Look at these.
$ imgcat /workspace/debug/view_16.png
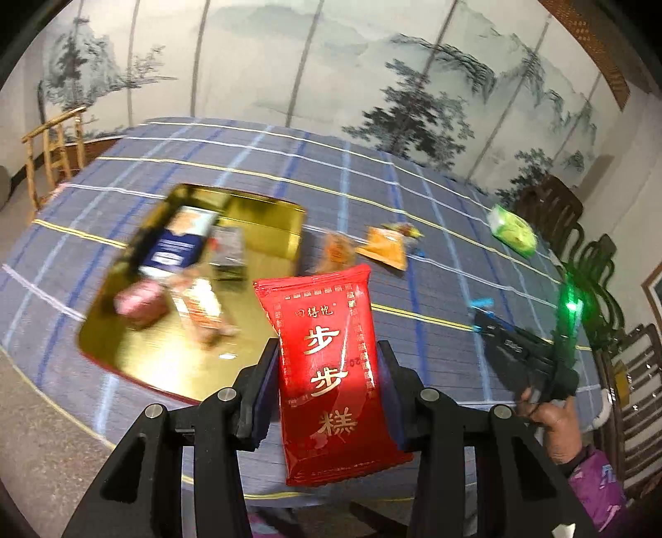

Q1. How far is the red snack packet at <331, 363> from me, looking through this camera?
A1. roughly 111 mm

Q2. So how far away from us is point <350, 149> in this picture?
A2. roughly 570 mm

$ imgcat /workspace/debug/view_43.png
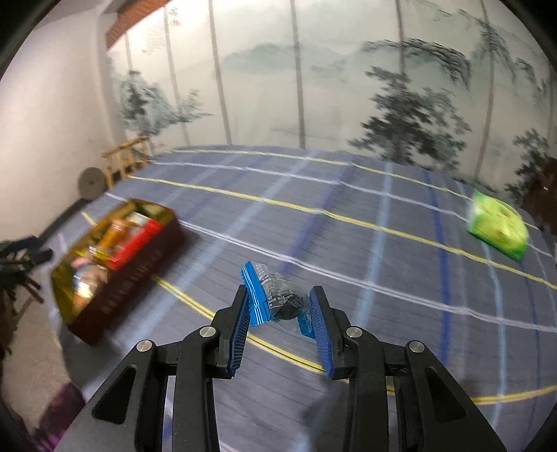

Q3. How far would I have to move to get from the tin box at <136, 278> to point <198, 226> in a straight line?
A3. roughly 136 mm

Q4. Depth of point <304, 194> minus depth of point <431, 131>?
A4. roughly -335 mm

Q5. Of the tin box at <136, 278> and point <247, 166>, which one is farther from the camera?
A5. point <247, 166>

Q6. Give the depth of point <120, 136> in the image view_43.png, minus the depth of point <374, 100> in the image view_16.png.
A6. 1384 mm

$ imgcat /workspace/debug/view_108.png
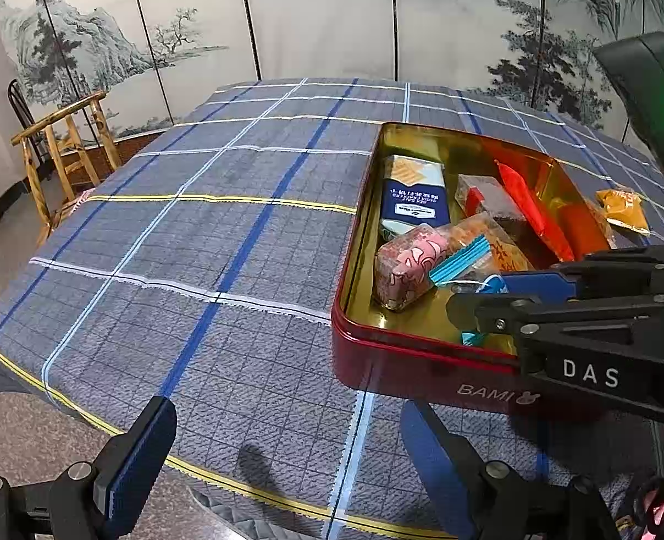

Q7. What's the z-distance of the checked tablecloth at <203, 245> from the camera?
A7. roughly 247 mm

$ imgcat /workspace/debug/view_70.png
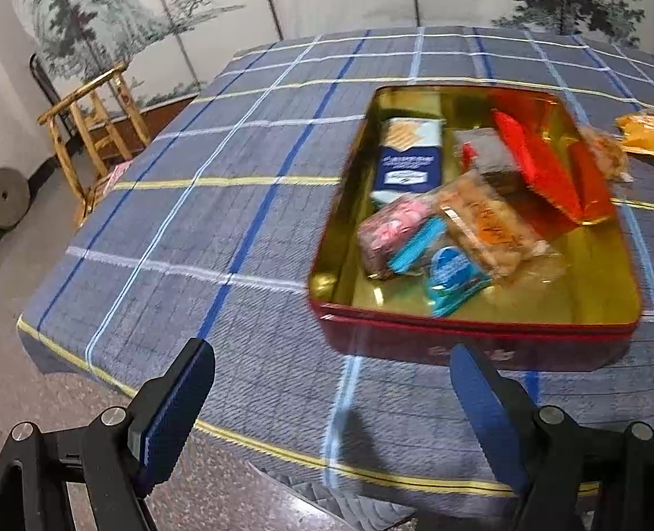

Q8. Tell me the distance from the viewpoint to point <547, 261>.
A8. roughly 199 mm

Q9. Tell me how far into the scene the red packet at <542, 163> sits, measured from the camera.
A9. roughly 217 mm

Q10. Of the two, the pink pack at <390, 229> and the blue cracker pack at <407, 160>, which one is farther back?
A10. the blue cracker pack

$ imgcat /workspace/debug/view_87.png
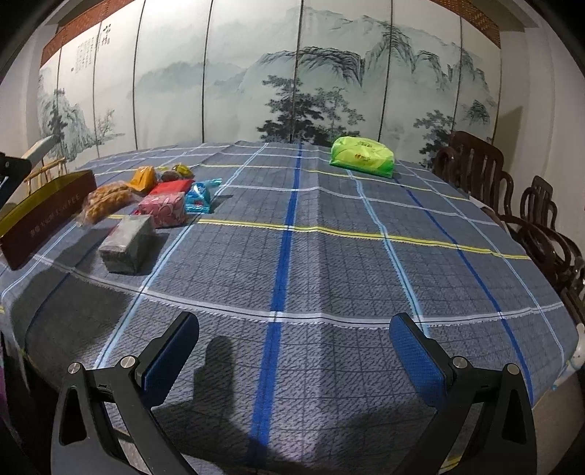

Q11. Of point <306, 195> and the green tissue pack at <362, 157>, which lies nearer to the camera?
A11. point <306, 195>

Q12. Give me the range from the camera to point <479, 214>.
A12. roughly 346 mm

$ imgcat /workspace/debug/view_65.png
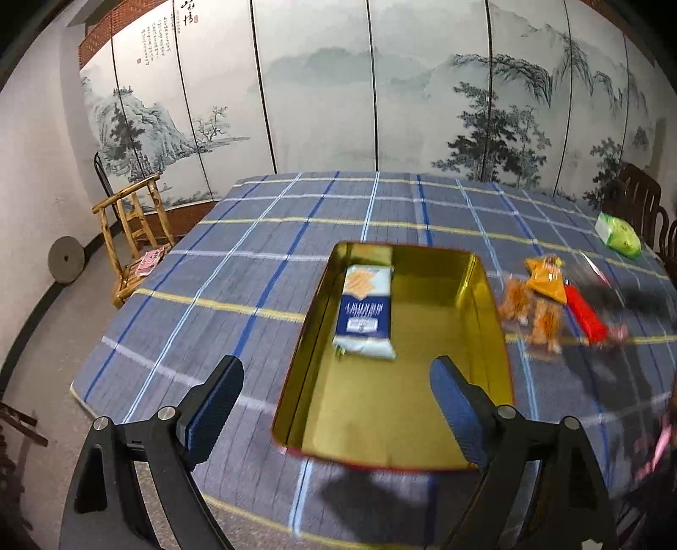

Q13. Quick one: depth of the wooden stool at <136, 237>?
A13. roughly 985 mm

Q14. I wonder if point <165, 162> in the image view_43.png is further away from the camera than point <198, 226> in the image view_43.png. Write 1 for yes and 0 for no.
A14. 1

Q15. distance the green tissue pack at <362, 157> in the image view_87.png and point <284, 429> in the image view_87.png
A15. roughly 453 mm

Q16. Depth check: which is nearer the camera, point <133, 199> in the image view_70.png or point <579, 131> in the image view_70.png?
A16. point <579, 131> in the image view_70.png

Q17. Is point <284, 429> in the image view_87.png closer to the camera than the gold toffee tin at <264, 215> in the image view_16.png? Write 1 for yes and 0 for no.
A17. 1

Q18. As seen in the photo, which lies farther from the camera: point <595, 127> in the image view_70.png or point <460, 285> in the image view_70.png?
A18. point <595, 127> in the image view_70.png

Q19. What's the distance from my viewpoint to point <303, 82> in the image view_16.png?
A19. roughly 838 mm

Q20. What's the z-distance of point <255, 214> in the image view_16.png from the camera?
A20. roughly 306 mm

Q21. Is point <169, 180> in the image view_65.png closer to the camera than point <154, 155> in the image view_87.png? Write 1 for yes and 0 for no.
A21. 0

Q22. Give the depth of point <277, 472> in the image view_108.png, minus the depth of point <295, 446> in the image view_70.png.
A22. -40 mm

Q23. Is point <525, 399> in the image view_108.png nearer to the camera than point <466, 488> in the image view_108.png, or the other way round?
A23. point <466, 488> in the image view_108.png

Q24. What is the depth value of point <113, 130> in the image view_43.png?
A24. roughly 2126 mm

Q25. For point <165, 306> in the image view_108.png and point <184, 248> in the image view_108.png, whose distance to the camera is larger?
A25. point <184, 248> in the image view_108.png

